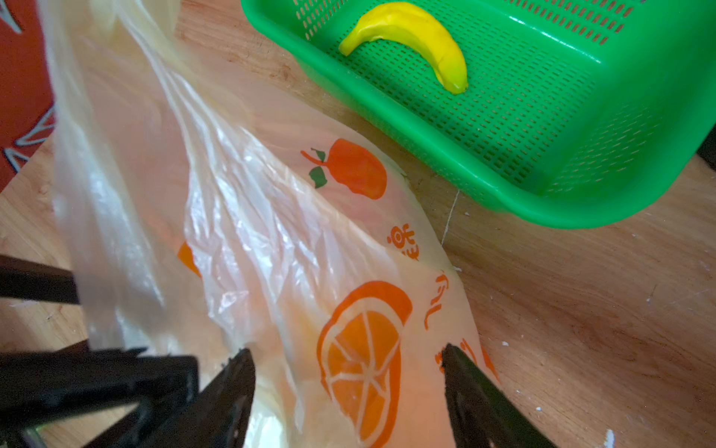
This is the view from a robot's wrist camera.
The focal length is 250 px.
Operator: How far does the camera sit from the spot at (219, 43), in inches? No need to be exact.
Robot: About 15 in
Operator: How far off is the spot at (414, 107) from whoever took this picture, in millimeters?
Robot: About 283 mm
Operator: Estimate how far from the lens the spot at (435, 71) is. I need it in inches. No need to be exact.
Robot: About 11 in
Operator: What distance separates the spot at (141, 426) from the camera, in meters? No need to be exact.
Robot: About 0.07 m
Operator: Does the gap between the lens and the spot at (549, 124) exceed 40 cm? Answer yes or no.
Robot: No
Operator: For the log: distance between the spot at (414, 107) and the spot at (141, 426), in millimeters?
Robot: About 303 mm
